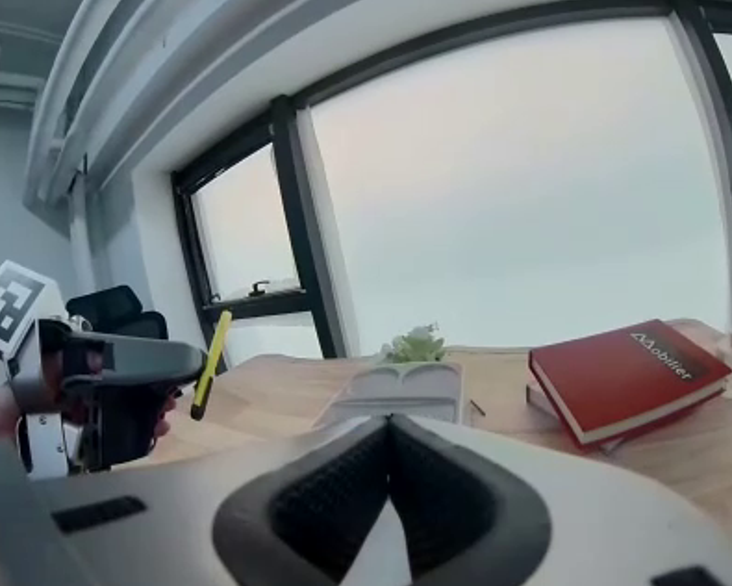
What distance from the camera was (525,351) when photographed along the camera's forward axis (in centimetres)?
56.5

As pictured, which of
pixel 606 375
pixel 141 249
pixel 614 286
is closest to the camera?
pixel 606 375

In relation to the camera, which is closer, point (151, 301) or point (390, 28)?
point (390, 28)

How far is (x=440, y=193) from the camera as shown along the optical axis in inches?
36.73

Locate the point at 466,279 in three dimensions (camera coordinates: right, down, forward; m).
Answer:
(0.358, -0.049, 0.958)

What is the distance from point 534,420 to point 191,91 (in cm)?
154.4

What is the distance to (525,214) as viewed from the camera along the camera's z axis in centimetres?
82.0

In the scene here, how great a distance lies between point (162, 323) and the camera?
115.5 centimetres

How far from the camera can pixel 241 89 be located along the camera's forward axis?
35.39 inches

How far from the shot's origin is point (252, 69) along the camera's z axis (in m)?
0.794

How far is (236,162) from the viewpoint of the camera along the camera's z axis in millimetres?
1247

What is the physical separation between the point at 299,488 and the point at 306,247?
109.3 centimetres

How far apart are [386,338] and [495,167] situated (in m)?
0.779

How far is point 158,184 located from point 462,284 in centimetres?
170.9

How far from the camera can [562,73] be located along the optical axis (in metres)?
0.645

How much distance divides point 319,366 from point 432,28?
1188 millimetres

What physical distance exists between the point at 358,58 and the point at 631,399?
1235 mm

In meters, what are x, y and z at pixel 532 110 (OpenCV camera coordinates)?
(0.545, -0.610, 0.726)

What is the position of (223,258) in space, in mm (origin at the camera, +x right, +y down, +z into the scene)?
(-808, -188, 1500)

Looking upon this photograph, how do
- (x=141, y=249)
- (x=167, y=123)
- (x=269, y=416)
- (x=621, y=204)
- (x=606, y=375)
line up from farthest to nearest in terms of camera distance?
1. (x=141, y=249)
2. (x=167, y=123)
3. (x=621, y=204)
4. (x=269, y=416)
5. (x=606, y=375)

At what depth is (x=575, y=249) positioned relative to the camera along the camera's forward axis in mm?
769

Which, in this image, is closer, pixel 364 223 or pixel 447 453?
pixel 447 453

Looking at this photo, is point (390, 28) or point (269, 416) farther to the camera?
point (390, 28)
